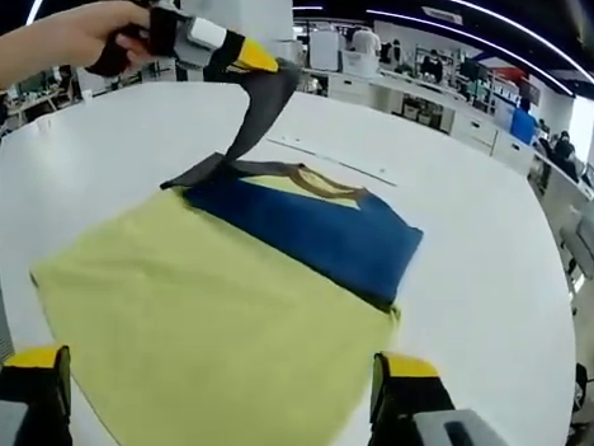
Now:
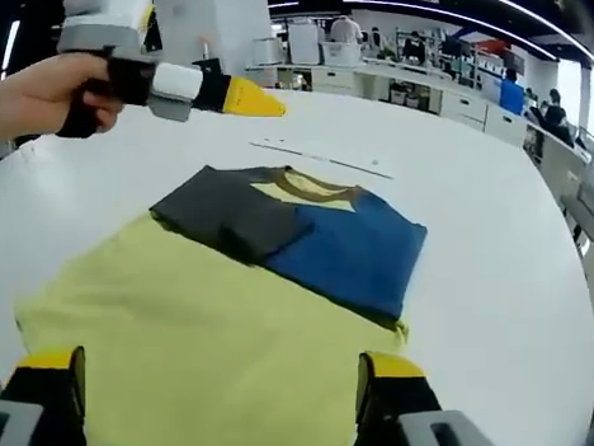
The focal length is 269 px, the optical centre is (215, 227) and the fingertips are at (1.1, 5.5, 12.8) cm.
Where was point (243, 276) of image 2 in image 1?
[254, 253]
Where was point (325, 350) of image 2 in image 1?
[325, 327]
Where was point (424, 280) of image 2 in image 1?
[417, 275]
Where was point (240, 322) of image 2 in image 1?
[251, 292]
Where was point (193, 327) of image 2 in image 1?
[206, 294]
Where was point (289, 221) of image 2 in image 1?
[300, 211]
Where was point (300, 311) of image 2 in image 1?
[305, 290]
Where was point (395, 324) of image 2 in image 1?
[389, 307]
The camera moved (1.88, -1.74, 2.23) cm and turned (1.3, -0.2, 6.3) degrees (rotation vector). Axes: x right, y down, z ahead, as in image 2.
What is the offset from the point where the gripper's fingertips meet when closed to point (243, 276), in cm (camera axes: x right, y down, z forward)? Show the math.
Match in image 1: (254, 253)
Lens distortion: small
Corrected for the turn = (254, 253) rotated by (-1.3, 0.2, -6.3) degrees = (258, 255)
Shift in y = 255 − 276 = -21 px
Pixels from centre = 255 − 227 = 28 px
Depth = (focal length × move down − pixels from centre × move ahead) ÷ shift = (269 × (-1.74) − 28 × 2.23) ÷ (-21) = (-468.06 − 62.44) ÷ (-21) = -530.5 ÷ (-21) = 25.3 cm
Right of the camera = (x − centre x) × depth ÷ focal length = (243 − 215) × 25.3 ÷ 269 = 2.6 cm
Down from the camera = (y − centre y) × depth ÷ focal length = (276 − 227) × 25.3 ÷ 269 = 4.6 cm
Offset = (right, down, depth) − fingertips = (2.6, 4.6, 25.3) − (1.1, 5.5, 12.8) = (1.5, -0.9, 12.5) cm
Between the fingers? no
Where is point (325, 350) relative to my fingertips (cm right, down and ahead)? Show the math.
Match in image 1: (325, 327)
Lens distortion: too large to triangulate
Depth by eye ≈ 17.3 cm
Right of the camera ≈ 8.2 cm
Down from the camera ≈ 9.1 cm
Offset = (right, down, depth) − fingertips = (8.2, 9.1, 17.3) − (1.1, 5.5, 12.8) = (7.1, 3.6, 4.5) cm
Between the fingers? no
